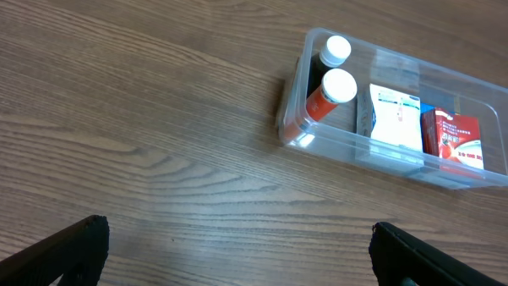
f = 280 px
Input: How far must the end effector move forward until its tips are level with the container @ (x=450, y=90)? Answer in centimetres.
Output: 29.7 centimetres
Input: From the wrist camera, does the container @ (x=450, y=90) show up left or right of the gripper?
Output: right
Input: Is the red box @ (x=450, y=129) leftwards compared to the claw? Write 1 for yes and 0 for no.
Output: 0
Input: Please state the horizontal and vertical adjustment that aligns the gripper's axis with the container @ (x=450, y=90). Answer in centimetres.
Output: right: 29.6 centimetres, then down: 4.0 centimetres
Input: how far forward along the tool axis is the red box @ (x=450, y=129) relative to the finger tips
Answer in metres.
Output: 0.261 metres
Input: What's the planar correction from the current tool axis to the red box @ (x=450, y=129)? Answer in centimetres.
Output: right: 28.6 centimetres, then down: 8.3 centimetres
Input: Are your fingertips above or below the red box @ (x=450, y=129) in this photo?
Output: below
